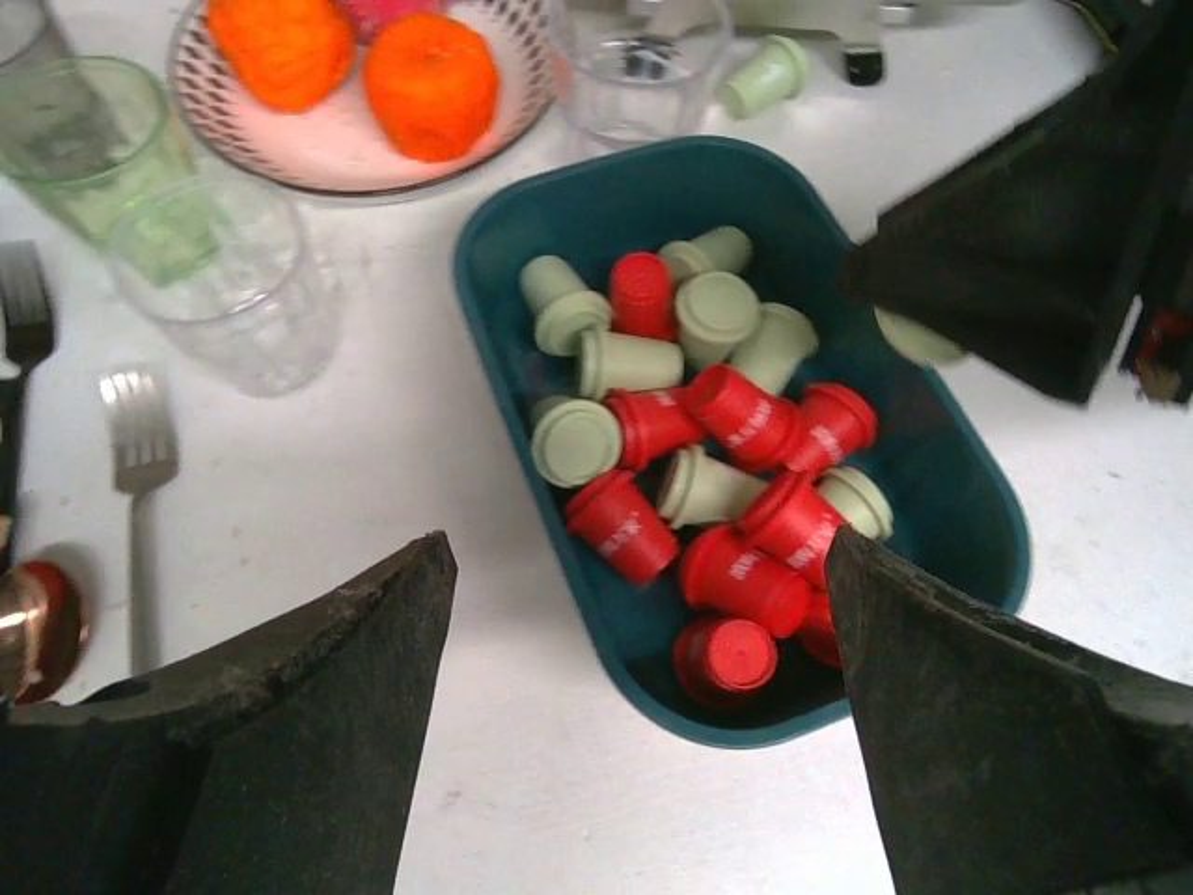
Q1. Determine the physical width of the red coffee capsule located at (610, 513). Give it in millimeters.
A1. 28 mm

